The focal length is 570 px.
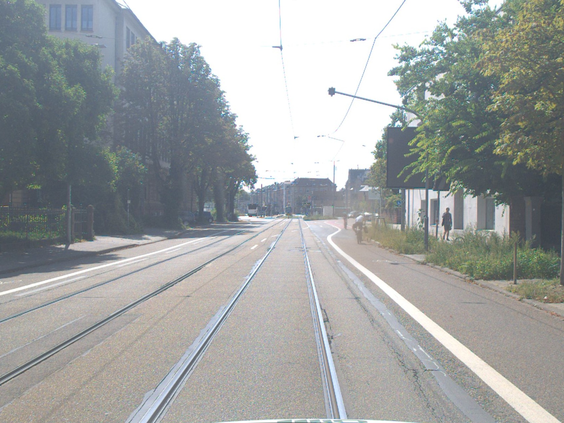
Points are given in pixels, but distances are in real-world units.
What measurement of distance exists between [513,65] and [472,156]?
11311 mm

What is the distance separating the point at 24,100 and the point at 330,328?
15.2m

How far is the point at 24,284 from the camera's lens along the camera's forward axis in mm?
12808

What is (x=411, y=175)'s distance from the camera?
29884 mm

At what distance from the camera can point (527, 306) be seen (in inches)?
388

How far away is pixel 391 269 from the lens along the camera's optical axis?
52.4 ft

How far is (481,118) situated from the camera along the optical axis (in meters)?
19.7

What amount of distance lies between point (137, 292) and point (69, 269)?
6210 mm

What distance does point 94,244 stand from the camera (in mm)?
26415

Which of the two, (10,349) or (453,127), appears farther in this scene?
(453,127)

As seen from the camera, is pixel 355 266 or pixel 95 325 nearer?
pixel 95 325

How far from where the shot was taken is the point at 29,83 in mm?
18885

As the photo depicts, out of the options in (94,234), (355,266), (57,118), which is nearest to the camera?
(355,266)

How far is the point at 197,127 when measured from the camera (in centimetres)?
4724

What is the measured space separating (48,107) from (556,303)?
17.7 metres

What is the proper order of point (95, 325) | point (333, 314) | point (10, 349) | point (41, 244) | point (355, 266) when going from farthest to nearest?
point (41, 244)
point (355, 266)
point (333, 314)
point (95, 325)
point (10, 349)

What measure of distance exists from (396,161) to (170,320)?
23524 millimetres

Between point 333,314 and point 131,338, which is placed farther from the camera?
point 333,314

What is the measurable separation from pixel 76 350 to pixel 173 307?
290 cm

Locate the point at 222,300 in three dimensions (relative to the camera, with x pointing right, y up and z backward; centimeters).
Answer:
(-105, -151, -1010)

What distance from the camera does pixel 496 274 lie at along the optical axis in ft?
45.6

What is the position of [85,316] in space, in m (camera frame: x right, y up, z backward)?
(-2.96, -1.50, -8.62)

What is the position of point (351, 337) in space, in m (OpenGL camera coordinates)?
(0.86, -1.47, -6.94)
